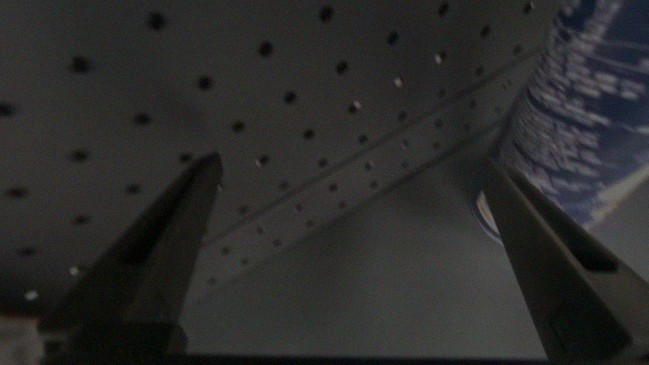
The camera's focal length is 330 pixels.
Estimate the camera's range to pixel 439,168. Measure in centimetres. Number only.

22

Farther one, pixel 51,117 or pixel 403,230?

pixel 403,230

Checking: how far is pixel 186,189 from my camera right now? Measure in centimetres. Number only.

10

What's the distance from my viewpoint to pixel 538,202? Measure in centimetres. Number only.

10

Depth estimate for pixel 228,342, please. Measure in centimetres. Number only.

20

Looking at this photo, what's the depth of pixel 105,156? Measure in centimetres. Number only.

11

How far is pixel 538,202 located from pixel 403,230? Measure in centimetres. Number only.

12

